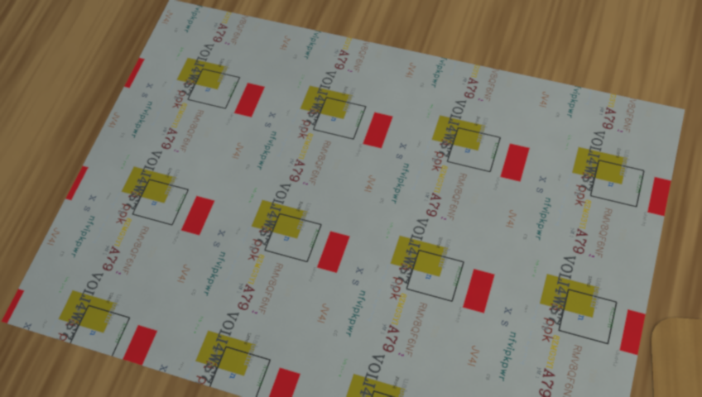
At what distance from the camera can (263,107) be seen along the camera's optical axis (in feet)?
1.621

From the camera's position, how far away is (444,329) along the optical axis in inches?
16.80

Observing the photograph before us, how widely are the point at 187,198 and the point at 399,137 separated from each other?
11.5cm

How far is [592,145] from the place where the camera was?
46.7cm

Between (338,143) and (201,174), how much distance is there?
7.4 cm

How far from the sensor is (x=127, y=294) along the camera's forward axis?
448 mm

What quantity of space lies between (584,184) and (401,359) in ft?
0.426

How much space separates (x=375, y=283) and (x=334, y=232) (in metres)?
0.034

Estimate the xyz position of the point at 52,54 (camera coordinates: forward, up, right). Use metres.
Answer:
(0.524, 0.083, -0.172)

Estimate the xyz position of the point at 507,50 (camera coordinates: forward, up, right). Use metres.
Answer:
(0.499, 0.081, 0.086)

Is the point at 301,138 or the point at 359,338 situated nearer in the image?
the point at 359,338

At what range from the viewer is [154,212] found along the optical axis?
46.9 cm

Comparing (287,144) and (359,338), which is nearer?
(359,338)

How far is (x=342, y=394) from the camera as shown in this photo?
0.416 meters

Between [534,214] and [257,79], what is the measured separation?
0.169 meters

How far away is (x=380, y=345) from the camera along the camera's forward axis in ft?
1.396

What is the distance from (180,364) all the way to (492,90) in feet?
0.709

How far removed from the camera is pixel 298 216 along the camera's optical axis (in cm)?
46.1

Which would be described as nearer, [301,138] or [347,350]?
[347,350]

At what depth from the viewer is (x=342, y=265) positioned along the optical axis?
446 millimetres

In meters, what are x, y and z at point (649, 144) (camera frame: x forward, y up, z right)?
(0.465, 0.028, 0.153)
